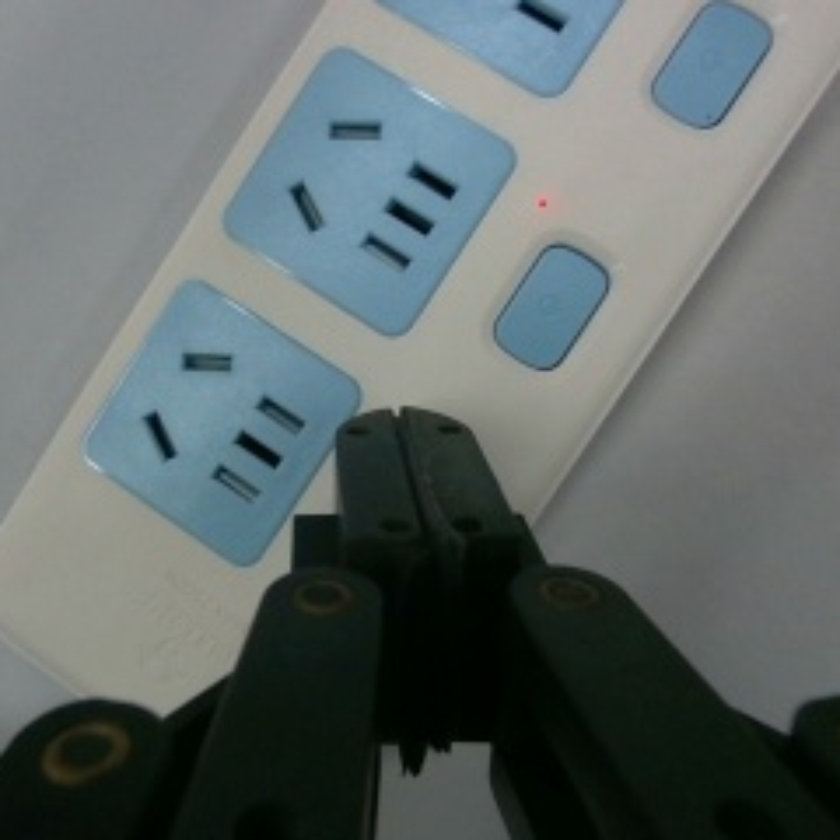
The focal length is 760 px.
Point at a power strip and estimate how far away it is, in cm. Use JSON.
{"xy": [365, 299], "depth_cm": 11.6}
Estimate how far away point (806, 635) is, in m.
0.14
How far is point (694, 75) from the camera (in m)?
0.11
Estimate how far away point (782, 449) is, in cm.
13.6
